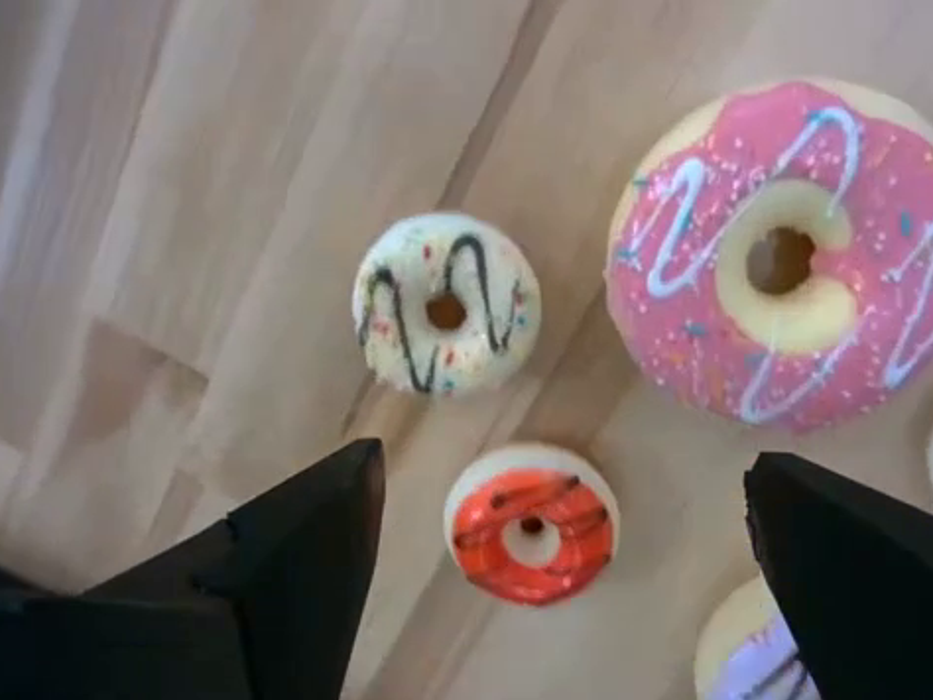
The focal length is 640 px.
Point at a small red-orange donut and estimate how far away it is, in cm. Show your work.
Pixel: (532, 518)
Endpoints: (471, 464), (588, 581)
Span in pixels = sqrt((588 - 471)^2 + (581 - 464)^2) = 165 px
Actual span: about 4.6 cm
Distance from the camera = focal length * actual span / span in pixels = 640 * 4.6 / 165 = 17.8 cm
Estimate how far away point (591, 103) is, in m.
0.160
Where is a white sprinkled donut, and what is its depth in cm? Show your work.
Pixel: (443, 303)
Endpoints: (353, 303), (540, 303)
Span in pixels = 540 - 353 = 187 px
Actual span: about 4.7 cm
Distance from the camera = focal length * actual span / span in pixels = 640 * 4.7 / 187 = 16.1 cm
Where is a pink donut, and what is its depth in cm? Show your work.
Pixel: (811, 158)
Endpoints: (767, 423), (814, 81)
Span in pixels = sqrt((814 - 767)^2 + (423 - 81)^2) = 345 px
Actual span: about 7.6 cm
Distance from the camera = focal length * actual span / span in pixels = 640 * 7.6 / 345 = 14.1 cm
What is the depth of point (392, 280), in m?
0.157
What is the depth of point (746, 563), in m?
0.194
